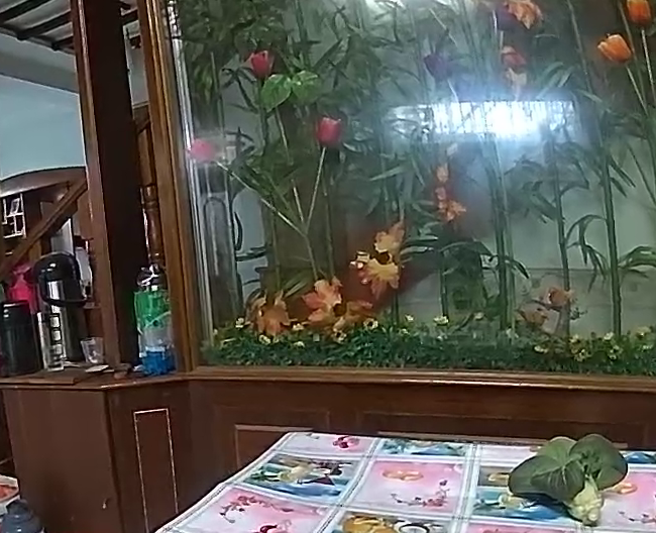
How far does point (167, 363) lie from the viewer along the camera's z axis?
1732 millimetres

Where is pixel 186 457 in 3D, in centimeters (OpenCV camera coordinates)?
(-40.9, 55.8, 172.3)

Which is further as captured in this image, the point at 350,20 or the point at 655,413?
the point at 350,20

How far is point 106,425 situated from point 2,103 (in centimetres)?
405.8

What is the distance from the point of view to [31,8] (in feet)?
11.66

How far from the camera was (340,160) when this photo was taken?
1.68m

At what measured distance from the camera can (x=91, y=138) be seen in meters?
1.79

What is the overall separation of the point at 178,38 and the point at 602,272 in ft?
4.42

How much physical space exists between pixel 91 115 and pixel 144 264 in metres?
0.51

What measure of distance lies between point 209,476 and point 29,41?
149.14 inches

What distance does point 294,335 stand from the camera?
5.590 ft

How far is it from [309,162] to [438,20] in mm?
552

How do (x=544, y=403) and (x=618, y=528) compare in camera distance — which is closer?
(x=618, y=528)

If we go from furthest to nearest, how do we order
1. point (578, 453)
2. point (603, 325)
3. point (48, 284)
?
point (48, 284), point (603, 325), point (578, 453)

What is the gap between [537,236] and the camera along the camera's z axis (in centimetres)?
156.8

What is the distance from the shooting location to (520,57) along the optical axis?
5.072 ft

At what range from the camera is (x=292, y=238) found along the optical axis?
67.93 inches

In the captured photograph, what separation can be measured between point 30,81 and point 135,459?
384.9 cm

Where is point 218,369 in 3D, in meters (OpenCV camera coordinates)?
(-0.309, 0.292, 1.718)

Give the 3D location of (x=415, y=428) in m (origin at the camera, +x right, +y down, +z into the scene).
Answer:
(0.233, 0.398, 1.555)

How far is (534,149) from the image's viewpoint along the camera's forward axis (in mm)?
1556

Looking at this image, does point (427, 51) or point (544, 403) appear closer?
point (544, 403)

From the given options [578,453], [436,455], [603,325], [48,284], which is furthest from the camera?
[48,284]
